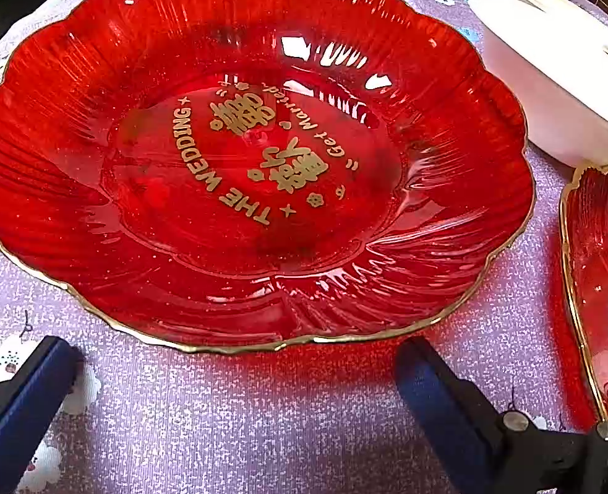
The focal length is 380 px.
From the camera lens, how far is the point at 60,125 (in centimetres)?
11.7

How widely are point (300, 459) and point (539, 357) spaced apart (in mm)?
103

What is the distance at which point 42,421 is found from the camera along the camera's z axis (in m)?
0.075

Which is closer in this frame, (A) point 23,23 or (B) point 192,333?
(B) point 192,333

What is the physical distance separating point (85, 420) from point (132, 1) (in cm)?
17.5

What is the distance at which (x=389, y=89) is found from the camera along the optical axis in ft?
0.545

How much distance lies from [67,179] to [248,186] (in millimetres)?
68

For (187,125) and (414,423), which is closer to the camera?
(414,423)

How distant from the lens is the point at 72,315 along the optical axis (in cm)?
10.7

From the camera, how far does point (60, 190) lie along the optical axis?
10.6cm

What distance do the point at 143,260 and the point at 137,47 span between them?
0.106 meters

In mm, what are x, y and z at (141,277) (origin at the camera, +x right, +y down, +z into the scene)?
(-46, 9, 101)

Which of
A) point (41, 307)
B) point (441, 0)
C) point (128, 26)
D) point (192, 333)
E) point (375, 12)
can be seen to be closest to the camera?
point (192, 333)

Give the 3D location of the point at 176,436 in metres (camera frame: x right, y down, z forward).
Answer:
(-0.035, 0.056, 0.097)

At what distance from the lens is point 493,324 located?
13.3 cm

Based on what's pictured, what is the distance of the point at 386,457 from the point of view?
0.340ft

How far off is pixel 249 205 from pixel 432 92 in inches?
3.84

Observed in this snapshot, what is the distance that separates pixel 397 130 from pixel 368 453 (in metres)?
0.130

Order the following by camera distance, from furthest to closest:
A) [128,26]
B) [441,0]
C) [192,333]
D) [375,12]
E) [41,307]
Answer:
[441,0] > [375,12] > [128,26] > [41,307] > [192,333]

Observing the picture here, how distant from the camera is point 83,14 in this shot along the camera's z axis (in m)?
0.122

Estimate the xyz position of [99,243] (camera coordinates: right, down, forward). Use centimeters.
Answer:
(-6.2, -0.1, 10.3)

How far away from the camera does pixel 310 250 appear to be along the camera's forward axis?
13.1 centimetres

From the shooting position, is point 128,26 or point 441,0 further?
point 441,0
